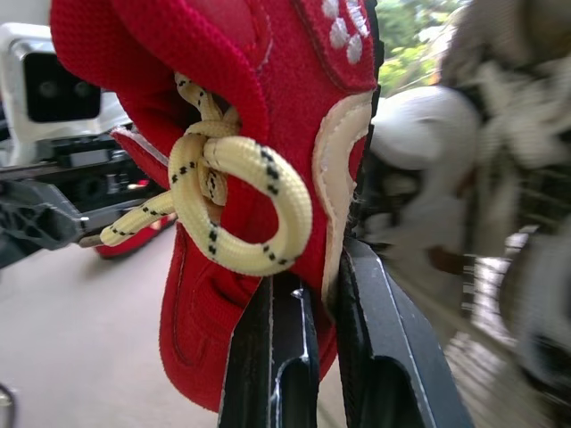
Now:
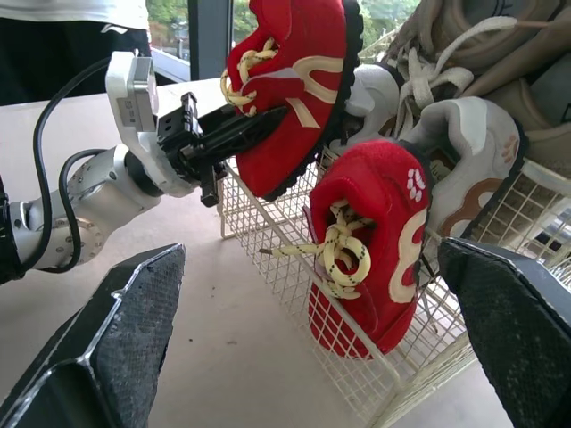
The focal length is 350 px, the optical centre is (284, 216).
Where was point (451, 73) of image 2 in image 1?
out of view
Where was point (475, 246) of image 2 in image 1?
on the gripper
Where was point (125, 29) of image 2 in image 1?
hidden
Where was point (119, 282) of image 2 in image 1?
on the gripper
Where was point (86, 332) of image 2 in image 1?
on the gripper
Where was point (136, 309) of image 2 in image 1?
on the gripper
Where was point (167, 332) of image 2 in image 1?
on the gripper
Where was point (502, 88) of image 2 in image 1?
out of view
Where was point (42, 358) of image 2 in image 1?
on the gripper
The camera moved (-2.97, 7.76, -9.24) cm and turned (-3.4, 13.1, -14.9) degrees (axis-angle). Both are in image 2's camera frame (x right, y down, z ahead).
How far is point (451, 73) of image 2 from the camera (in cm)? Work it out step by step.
Match in image 1: out of view, so can't triangulate
Depth ≈ 23.2 cm
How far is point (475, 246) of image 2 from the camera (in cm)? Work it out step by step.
Match in image 1: it moves with the camera, so can't triangulate
Depth ≈ 8.7 cm
